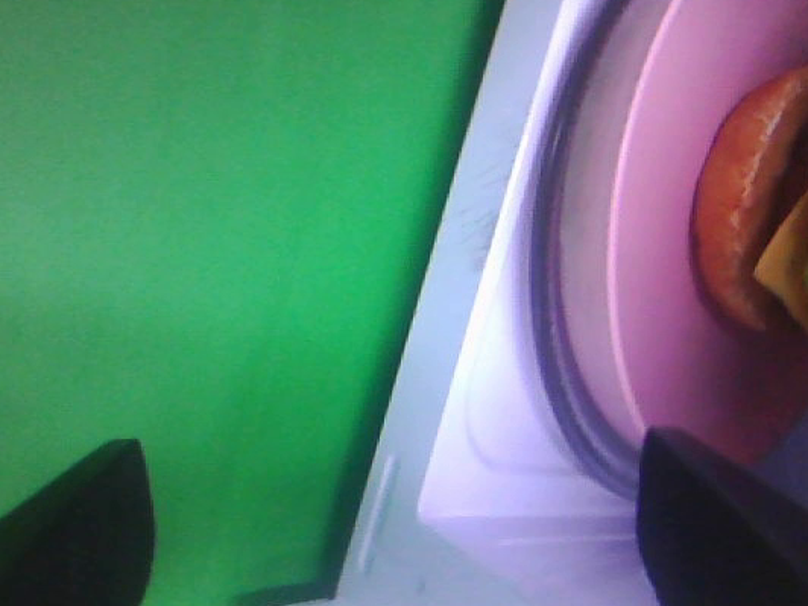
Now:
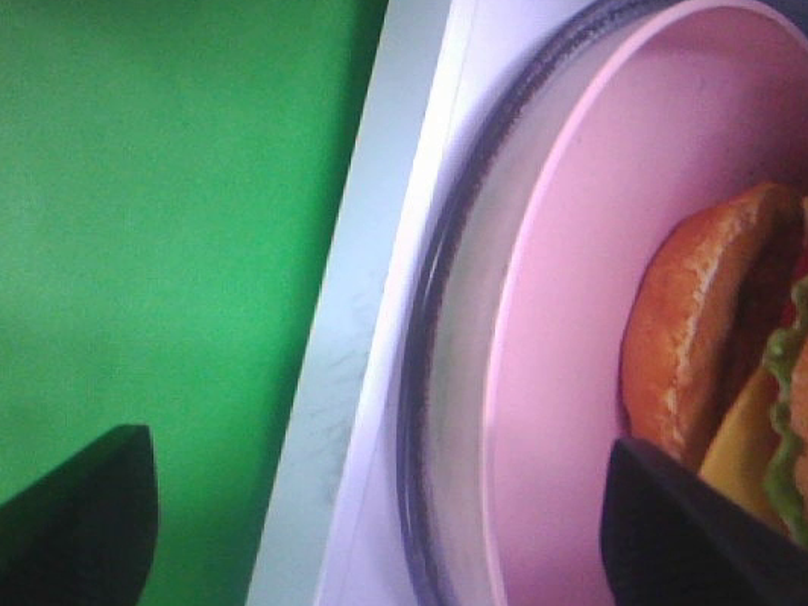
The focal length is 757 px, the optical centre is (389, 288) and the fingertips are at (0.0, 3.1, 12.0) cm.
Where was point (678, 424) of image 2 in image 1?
[739, 238]
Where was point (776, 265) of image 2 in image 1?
out of view
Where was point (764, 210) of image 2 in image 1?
out of view
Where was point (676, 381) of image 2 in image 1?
[741, 204]
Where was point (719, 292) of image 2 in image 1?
[780, 136]
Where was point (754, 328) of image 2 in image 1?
[806, 165]
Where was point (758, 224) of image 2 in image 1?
out of view
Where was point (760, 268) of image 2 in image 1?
out of view
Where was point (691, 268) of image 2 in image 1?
[759, 117]
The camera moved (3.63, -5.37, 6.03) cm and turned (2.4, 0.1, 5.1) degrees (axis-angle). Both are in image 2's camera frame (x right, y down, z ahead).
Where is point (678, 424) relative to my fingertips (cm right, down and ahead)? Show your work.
Same point in image 1: (739, 238)
Lens distortion: small
Corrected for the turn = (739, 238) rotated by (-2.4, -0.1, -5.1) degrees = (732, 239)
Parallax in y = 239 − 424 = -185 px
Pixels from centre = 239 − 288 = -49 px
Depth = (focal length × move down − pixels from centre × move ahead) ÷ parallax = (757 × (-5.37) − (-49) × 6.03) ÷ (-185) = (-4065.09 − (-295.47)) ÷ (-185) = -3769.62 ÷ (-185) = 20.4 cm
Right of the camera = (x − centre x) × depth ÷ focal length = (678 − 389) × 20.4 ÷ 757 = 7.8 cm
Down from the camera = (y − centre y) × depth ÷ focal length = (424 − 288) × 20.4 ÷ 757 = 3.7 cm
From the fingertips = (right, down, depth) − fingertips = (7.8, 3.7, 20.4) − (0.0, 3.1, 12.0) = (7.8, 0.6, 8.4) cm
If I closed now, would that point be between the fingertips? no
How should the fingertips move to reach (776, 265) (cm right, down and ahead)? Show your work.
Same point in image 1: out of view, so can't triangulate
Depth by eye ≈ 21.0 cm
Right of the camera = (x − centre x) × depth ÷ focal length = (776 − 389) × 21.0 ÷ 757 = 10.7 cm
Down from the camera = (y − centre y) × depth ÷ focal length = (265 − 288) × 21.0 ÷ 757 = -0.6 cm
From the fingertips = (right, down, depth) − fingertips = (10.7, -0.6, 21.0) − (0.0, 3.1, 12.0) = (10.7, -3.7, 9.0) cm
If I closed now, would that point be between the fingertips? no
